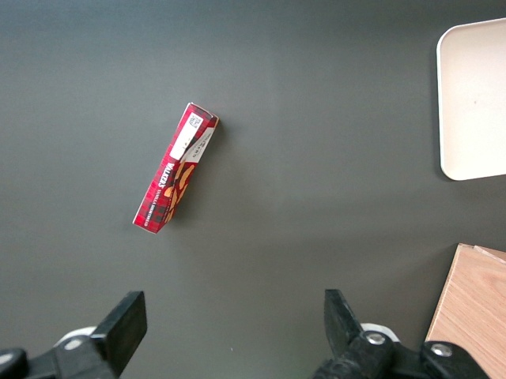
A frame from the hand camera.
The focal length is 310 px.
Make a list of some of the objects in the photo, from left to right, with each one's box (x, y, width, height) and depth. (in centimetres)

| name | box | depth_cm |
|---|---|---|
| red biscuit box | [133, 103, 86, 130] | 44.6 |
| white plastic tray | [437, 18, 69, 162] | 53.0 |

